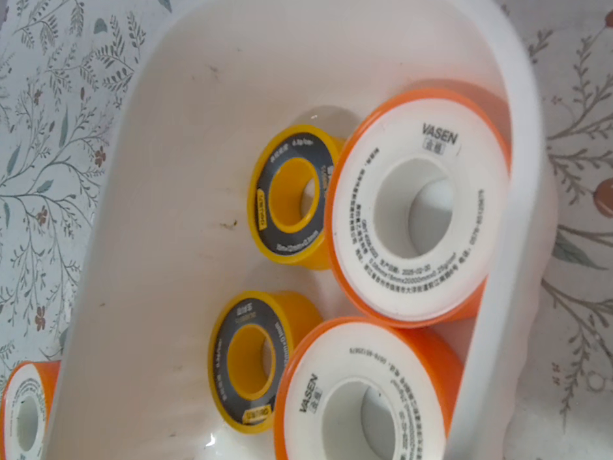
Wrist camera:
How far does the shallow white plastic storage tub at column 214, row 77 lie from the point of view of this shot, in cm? About 18.7 cm.
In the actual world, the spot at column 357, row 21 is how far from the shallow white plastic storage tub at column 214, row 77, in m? About 0.067 m.
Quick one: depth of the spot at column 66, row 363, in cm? About 19.0 cm.
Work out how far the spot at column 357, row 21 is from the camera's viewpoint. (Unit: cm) About 14.2 cm.
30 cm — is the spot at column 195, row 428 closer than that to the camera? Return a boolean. True
